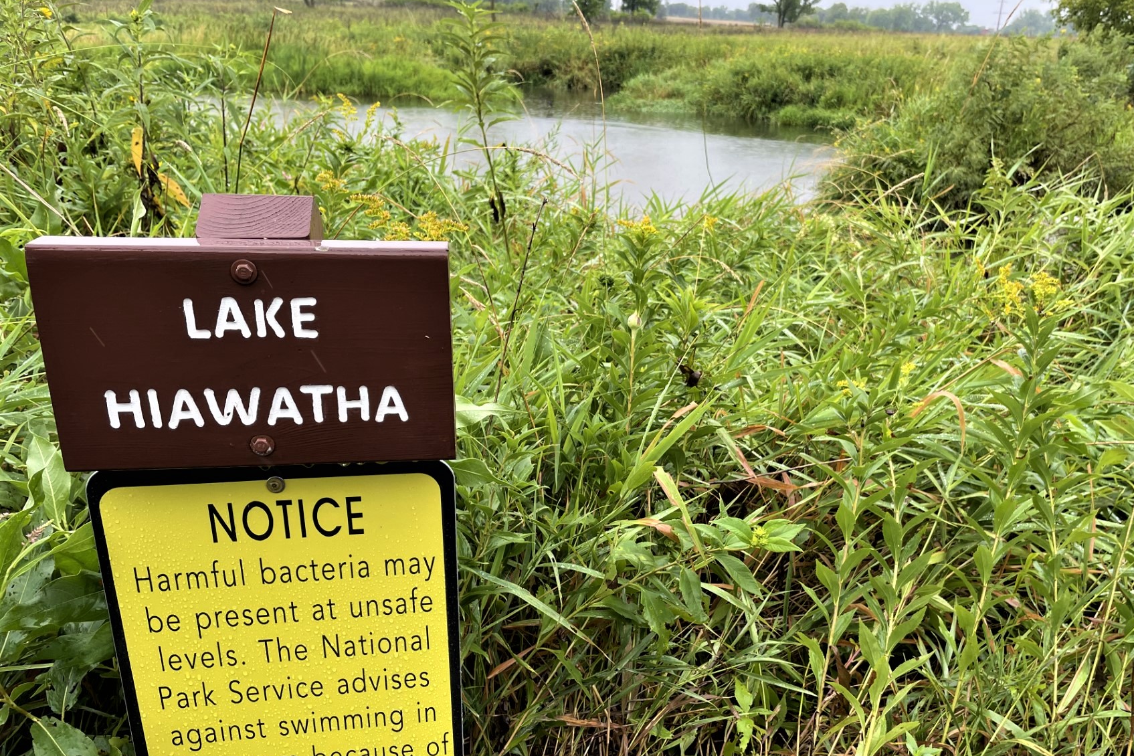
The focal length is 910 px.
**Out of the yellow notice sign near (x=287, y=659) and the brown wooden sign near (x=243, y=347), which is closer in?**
brown wooden sign

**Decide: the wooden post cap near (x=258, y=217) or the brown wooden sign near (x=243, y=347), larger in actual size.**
brown wooden sign

